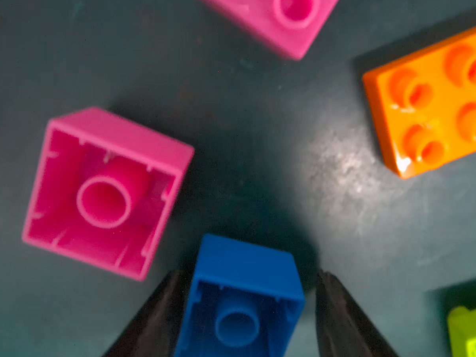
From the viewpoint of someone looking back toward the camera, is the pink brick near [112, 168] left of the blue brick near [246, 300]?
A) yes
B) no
B
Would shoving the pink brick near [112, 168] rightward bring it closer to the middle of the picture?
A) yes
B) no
A
